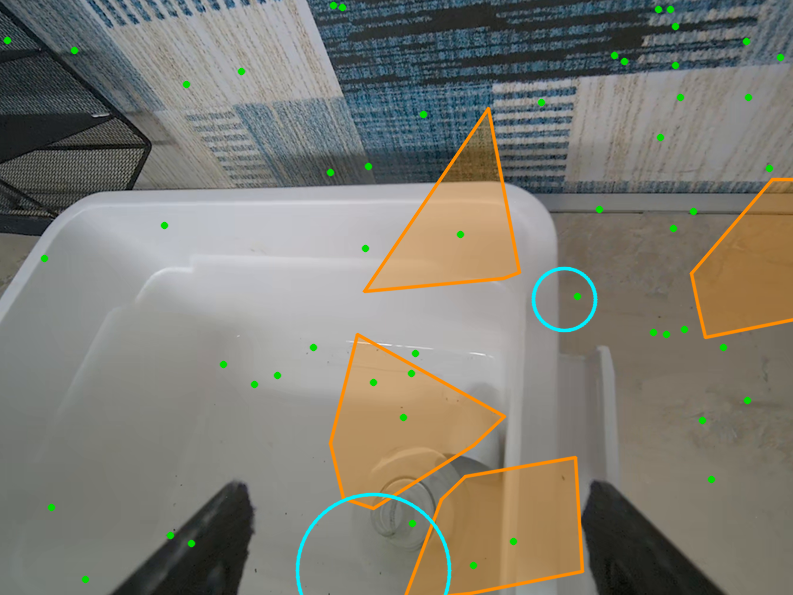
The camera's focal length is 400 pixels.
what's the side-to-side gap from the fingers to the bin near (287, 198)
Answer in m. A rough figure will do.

0.07 m left

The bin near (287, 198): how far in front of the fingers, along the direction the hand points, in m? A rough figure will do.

0.17 m

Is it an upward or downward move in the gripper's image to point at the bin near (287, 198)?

up

